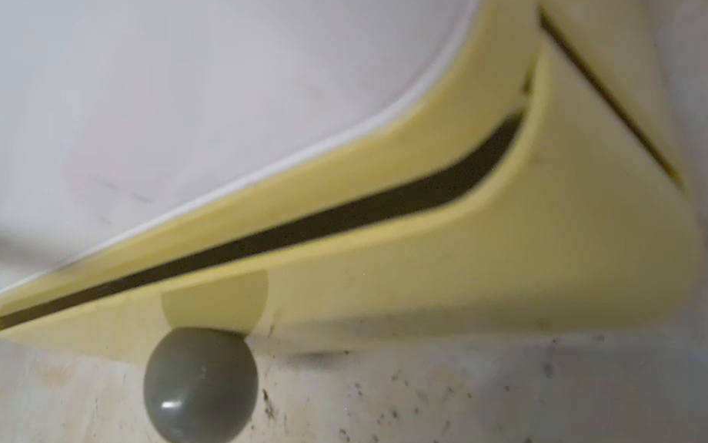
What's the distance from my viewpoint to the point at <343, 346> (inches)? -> It's 5.1 in away.
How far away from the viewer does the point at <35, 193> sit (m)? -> Maybe 0.069 m.
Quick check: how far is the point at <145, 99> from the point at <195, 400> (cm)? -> Approximately 8.3 cm.
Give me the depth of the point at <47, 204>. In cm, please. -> Roughly 7.2 cm from the viewpoint.
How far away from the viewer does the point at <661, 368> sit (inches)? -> 4.0 in from the camera.
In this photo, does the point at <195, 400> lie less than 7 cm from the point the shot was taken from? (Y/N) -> N.
